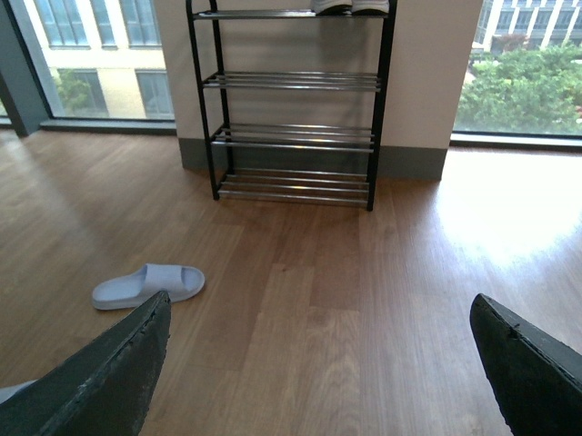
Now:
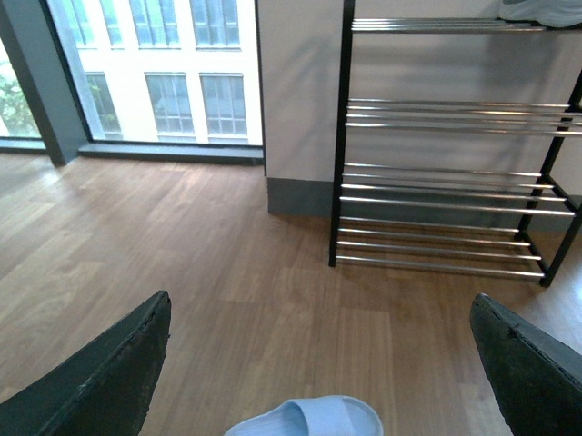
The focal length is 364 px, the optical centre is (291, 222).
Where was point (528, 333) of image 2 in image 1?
on the gripper
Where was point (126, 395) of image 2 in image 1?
on the gripper
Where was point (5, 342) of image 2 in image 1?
out of view
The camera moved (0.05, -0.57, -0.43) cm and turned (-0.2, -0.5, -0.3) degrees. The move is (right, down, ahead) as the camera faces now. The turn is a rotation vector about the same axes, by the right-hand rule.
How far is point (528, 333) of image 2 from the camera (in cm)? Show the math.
In image 1: it moves with the camera, so can't triangulate
Estimated depth: about 8.0 cm
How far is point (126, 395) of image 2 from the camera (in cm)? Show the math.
In image 1: it moves with the camera, so can't triangulate
Estimated depth: about 7.6 cm
